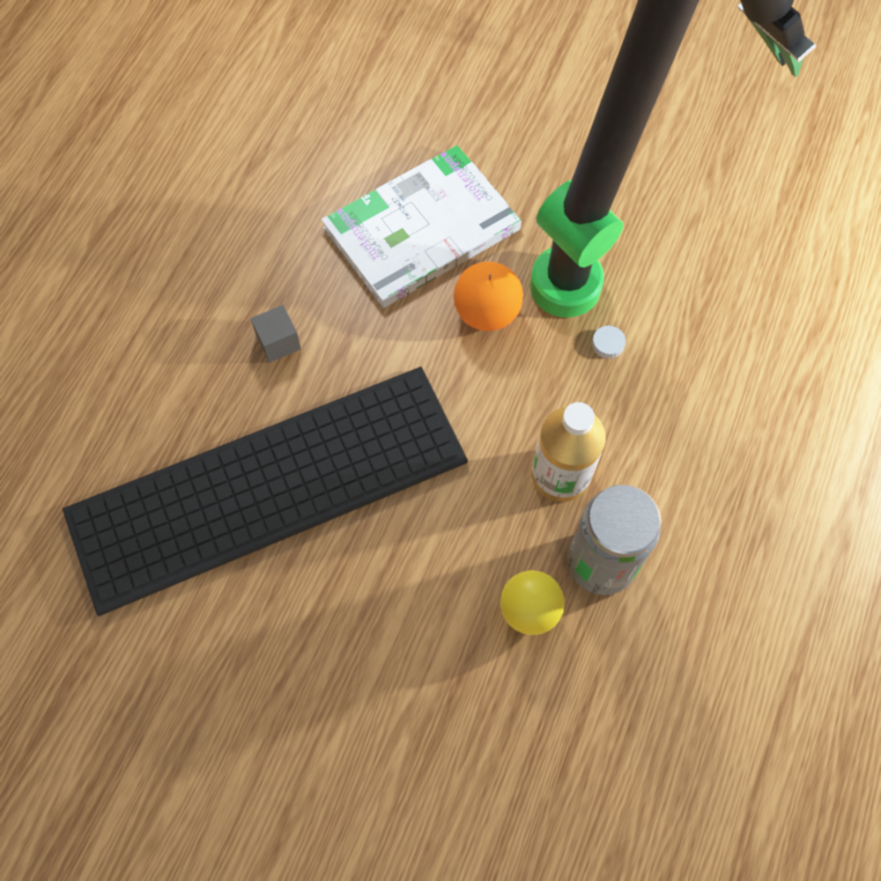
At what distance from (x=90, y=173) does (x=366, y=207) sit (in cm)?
36.5

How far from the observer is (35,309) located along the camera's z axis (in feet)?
4.15

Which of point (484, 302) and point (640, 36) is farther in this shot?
point (484, 302)

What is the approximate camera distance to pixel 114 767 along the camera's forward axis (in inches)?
41.58

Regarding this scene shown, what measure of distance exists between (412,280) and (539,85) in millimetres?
359

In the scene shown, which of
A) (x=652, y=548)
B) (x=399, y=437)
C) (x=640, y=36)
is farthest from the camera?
(x=399, y=437)

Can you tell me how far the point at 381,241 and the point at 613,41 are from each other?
0.46 metres

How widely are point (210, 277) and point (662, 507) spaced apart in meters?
0.61

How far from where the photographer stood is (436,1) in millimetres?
1463

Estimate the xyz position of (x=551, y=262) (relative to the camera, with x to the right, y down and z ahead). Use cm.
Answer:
(13.0, -20.7, 121.2)

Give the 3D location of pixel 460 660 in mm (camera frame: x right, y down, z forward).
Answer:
(21, 232, 1101)

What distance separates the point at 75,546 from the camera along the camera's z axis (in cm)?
113.3

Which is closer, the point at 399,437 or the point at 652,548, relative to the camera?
the point at 652,548

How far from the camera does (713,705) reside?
1085 mm

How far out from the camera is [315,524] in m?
1.15

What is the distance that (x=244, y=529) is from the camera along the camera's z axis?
1138mm

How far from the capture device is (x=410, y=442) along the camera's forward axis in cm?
118.0

